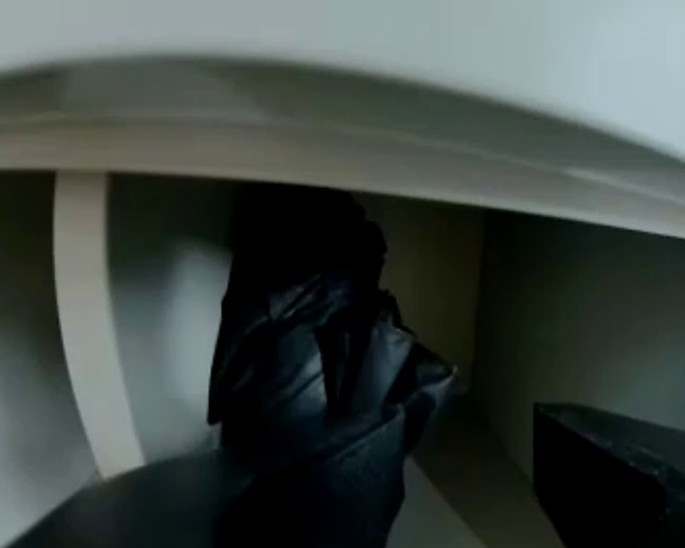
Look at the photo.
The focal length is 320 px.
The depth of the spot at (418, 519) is 25 cm.
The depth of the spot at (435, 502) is 26 cm.
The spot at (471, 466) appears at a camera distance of 29 cm.
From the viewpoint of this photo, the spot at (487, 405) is 35 cm away.
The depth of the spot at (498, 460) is 29 cm.
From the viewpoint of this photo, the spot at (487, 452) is 31 cm away.
